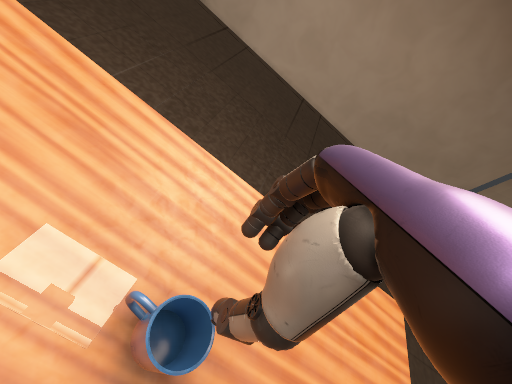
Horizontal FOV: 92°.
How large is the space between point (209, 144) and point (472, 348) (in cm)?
192.6

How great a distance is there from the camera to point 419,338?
8.8 centimetres

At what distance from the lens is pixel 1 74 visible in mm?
411

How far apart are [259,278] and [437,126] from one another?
3.57 meters

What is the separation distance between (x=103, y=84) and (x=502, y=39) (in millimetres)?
3556

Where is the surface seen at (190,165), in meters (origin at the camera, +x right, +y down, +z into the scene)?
(-0.145, -0.059, 0.544)

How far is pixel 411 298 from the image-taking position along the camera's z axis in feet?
0.29

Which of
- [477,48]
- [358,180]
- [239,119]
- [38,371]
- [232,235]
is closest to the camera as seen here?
[358,180]

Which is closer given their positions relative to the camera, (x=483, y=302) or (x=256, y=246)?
(x=483, y=302)

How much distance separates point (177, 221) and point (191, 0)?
340.6cm

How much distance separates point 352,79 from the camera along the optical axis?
3.04 metres

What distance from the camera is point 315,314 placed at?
133mm

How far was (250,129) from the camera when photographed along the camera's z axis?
7.575 ft

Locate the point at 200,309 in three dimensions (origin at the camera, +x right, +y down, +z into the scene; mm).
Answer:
(-75, 158, 331)

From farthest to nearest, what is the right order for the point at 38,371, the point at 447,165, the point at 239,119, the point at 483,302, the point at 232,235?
the point at 447,165
the point at 239,119
the point at 232,235
the point at 38,371
the point at 483,302

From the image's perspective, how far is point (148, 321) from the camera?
0.28m

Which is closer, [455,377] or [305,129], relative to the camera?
[455,377]

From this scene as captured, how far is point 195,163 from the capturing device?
555 mm

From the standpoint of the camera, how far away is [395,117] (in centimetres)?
316.6

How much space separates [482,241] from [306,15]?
3.40 m

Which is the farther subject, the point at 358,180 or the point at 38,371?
the point at 38,371

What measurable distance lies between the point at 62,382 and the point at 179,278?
17.8cm

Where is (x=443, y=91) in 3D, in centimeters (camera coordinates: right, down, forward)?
(215.7, -115.6, 282.7)
